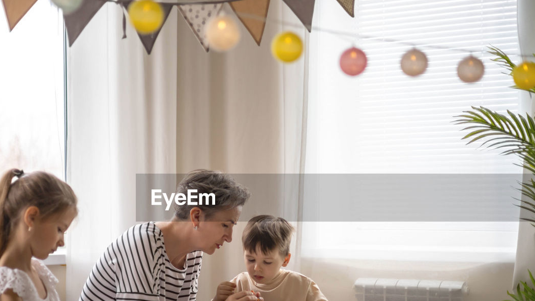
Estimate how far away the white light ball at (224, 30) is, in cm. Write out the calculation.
Opposite edges: (221, 13), (221, 52)
Real size ≈ 14.1 cm
Size in pixels = 52 − 13 = 39 px
Focal length ≈ 610 px
Depth = focal length × real size ÷ size in pixels = 610 × 14.1 ÷ 39 = 220.5 cm
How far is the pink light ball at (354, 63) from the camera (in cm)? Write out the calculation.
Opposite edges: (353, 46), (353, 76)
Real size ≈ 12.3 cm
Size in pixels = 76 − 46 = 30 px
Depth = focal length × real size ÷ size in pixels = 610 × 12.3 ÷ 30 = 250.1 cm
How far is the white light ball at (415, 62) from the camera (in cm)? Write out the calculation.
Opposite edges: (414, 48), (414, 76)
Real size ≈ 11.7 cm
Size in pixels = 76 − 48 = 28 px
Depth = focal length × real size ÷ size in pixels = 610 × 11.7 ÷ 28 = 254.9 cm
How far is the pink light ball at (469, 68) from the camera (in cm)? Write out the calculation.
Opposite edges: (470, 54), (470, 83)
Real size ≈ 11.7 cm
Size in pixels = 83 − 54 = 29 px
Depth = focal length × real size ÷ size in pixels = 610 × 11.7 ÷ 29 = 246.1 cm
